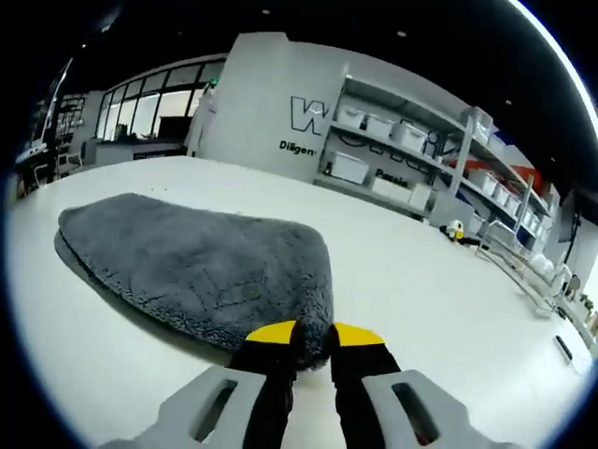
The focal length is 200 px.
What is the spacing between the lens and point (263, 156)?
7.972 feet

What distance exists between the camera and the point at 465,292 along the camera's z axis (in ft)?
0.940

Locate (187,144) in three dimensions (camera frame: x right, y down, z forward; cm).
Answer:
(-153.9, -111.4, 196.3)

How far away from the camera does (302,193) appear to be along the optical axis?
0.649 metres

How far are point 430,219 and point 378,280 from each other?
5.656 ft

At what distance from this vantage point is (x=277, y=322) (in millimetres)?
111

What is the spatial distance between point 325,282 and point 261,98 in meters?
2.745

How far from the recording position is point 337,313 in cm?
18.1

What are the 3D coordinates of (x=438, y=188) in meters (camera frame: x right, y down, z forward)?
(1.781, -0.617, 2.274)

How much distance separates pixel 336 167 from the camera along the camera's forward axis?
2.049m

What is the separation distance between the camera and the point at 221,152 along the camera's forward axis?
2332 millimetres

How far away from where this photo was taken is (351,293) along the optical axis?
220 mm

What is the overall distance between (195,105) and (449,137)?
425.5 centimetres

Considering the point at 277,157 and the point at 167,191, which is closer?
the point at 167,191

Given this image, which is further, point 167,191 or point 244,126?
point 244,126

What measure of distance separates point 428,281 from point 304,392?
29.1cm

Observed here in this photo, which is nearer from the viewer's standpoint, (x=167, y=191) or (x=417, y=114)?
(x=167, y=191)

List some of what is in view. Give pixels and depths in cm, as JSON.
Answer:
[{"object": "towel", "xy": [201, 258], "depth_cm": 14.0}]
